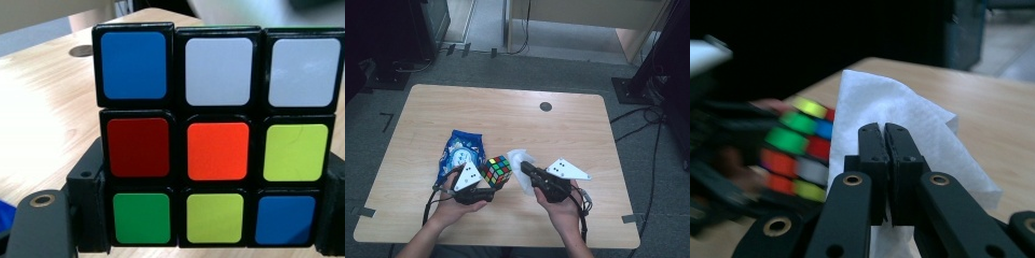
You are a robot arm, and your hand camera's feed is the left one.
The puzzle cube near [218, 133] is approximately 63 mm in width.
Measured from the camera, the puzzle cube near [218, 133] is 71 mm away.
